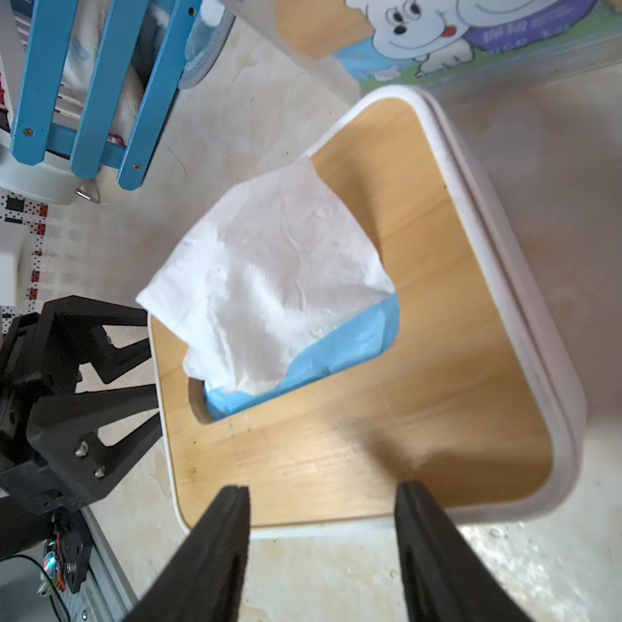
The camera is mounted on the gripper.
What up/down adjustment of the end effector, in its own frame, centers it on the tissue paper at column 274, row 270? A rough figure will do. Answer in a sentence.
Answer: Jog 5 cm up.
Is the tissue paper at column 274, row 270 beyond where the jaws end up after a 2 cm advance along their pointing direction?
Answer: Yes
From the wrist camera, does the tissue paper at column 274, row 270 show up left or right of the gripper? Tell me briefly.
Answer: The tissue paper at column 274, row 270? left.
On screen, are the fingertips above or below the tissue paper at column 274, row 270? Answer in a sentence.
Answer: The fingertips appear below the tissue paper at column 274, row 270 in the image.
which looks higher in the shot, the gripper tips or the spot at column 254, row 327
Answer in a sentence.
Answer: In the shot, the spot at column 254, row 327 appears higher than the gripper tips.
